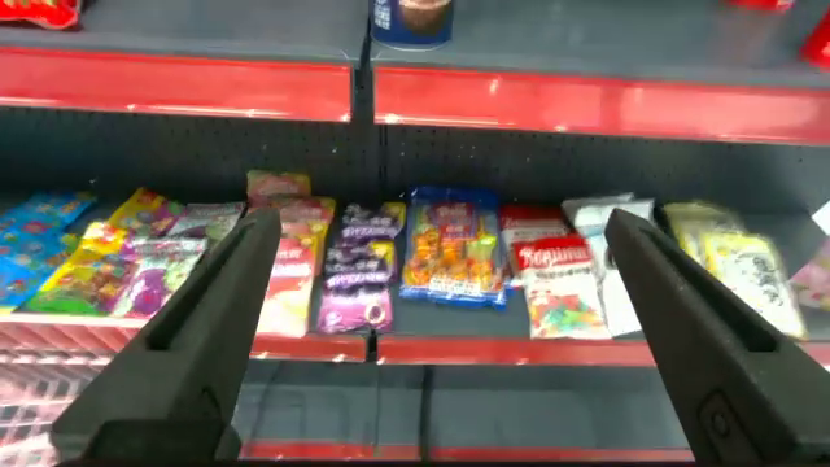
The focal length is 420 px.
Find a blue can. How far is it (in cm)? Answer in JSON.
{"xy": [410, 21], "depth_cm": 30.8}
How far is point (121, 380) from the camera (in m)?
0.069
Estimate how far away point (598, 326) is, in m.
0.638
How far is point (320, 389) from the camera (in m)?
0.946
